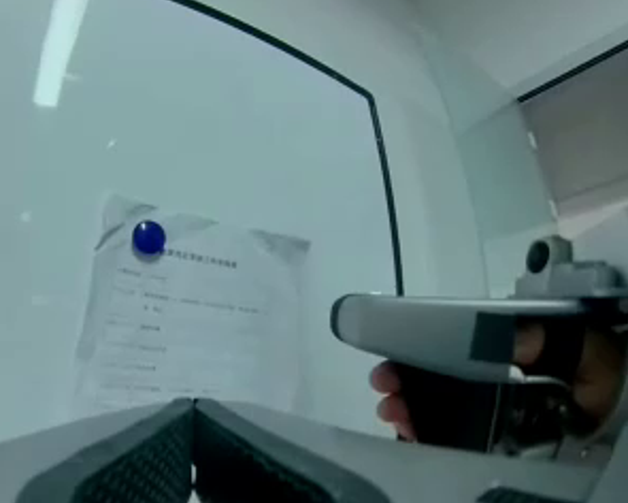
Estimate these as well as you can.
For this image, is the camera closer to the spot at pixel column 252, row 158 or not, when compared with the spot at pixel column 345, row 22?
yes
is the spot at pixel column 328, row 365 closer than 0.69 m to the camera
yes
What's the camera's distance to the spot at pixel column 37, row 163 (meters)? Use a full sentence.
The range from the camera to the spot at pixel column 37, row 163 is 0.18 m.
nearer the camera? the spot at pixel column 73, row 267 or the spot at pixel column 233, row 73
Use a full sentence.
Comparing the spot at pixel column 73, row 267 with the spot at pixel column 233, row 73, the nearer to the camera is the spot at pixel column 73, row 267.
